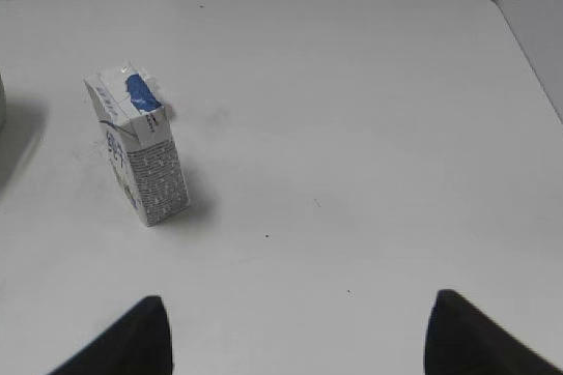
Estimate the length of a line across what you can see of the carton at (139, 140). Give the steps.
True size ≈ 11.5 cm
Opposite edges: (117, 69), (165, 219)
Apparent size = √((165 - 117)² + (219 - 69)²) = 157 px
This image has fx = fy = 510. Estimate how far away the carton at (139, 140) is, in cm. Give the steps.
Distance from the camera = focal length · true size / apparent size = 510 · 11.5 / 157 = 37.4 cm
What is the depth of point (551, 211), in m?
0.42
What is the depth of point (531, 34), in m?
0.54
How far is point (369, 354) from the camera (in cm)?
33.9
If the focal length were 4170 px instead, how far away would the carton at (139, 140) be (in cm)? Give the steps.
Distance from the camera = focal length · true size / apparent size = 4170 · 11.5 / 157 = 305.4 cm
